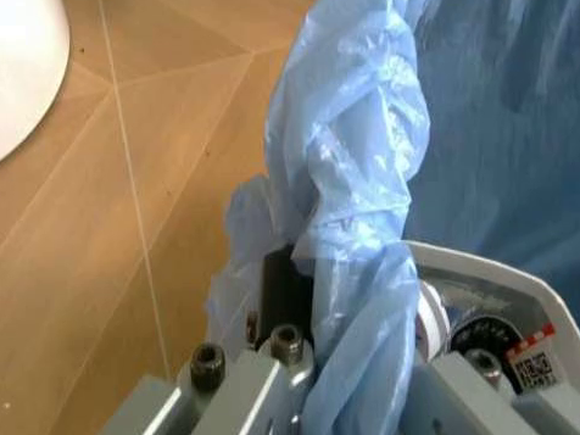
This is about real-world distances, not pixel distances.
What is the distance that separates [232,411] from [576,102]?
193 millimetres

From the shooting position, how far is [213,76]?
565 mm

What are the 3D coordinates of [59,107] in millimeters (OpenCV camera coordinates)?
(-299, -106, 509)

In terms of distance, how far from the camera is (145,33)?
0.577 meters

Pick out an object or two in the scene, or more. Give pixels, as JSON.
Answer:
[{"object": "folded blue bag", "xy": [357, 314]}]

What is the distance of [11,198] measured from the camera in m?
0.454

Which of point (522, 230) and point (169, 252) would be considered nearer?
point (522, 230)

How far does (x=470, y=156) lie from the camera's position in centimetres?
21.3

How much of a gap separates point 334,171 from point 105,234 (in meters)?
0.421

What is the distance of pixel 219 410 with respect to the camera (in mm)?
73

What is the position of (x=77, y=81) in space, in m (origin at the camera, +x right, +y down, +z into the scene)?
(-0.285, -0.137, 0.528)

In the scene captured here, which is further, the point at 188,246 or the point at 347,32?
the point at 188,246

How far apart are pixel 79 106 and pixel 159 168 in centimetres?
12.7

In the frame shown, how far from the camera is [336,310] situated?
0.095m

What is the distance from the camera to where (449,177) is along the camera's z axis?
0.726ft

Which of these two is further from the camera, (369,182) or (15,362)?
(15,362)

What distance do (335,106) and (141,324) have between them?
37.8cm

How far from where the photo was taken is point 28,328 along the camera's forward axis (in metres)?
0.403
